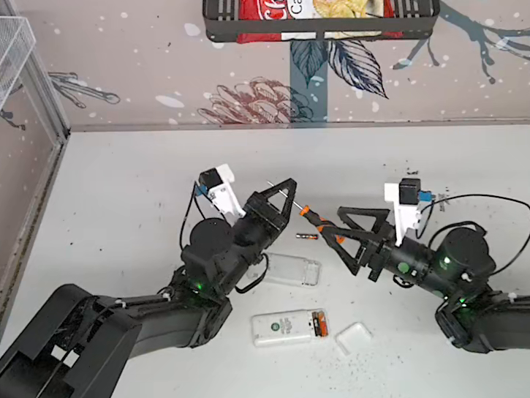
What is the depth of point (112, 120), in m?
1.269
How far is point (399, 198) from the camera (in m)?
0.735
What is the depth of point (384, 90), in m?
1.224
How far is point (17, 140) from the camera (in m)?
1.129
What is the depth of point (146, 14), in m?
1.066
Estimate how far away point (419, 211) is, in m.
0.746
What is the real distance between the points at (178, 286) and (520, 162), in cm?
82.1
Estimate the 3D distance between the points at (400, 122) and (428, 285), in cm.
59.4
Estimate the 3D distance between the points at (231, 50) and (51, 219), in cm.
51.0
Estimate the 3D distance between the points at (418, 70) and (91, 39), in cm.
70.4
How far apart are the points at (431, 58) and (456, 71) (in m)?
0.071
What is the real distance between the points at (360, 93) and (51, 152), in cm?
74.1
